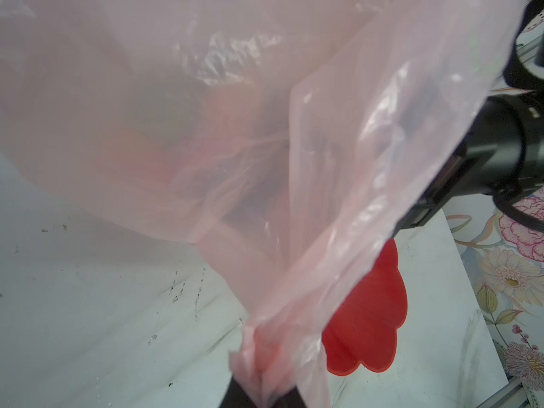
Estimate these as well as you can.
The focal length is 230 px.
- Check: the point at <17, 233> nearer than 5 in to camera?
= No
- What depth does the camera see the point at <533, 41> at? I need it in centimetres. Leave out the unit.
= 63.0
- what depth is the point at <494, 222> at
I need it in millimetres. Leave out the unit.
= 673
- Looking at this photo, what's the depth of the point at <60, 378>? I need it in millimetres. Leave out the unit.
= 166
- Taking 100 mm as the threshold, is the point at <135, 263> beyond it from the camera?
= Yes
